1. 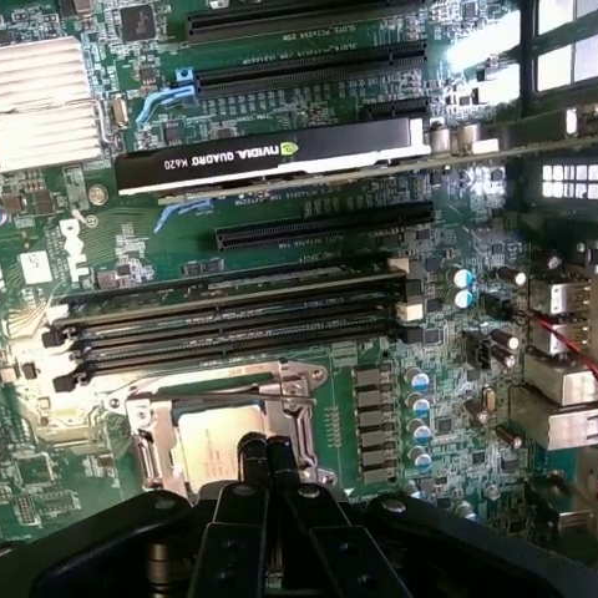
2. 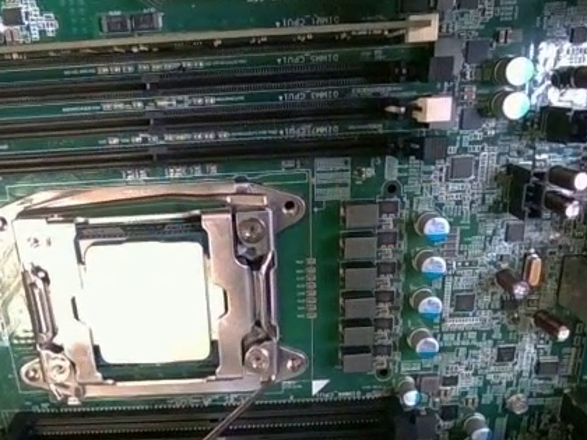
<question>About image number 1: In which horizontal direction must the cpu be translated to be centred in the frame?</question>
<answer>right</answer>
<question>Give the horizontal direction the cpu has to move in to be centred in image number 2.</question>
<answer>right</answer>
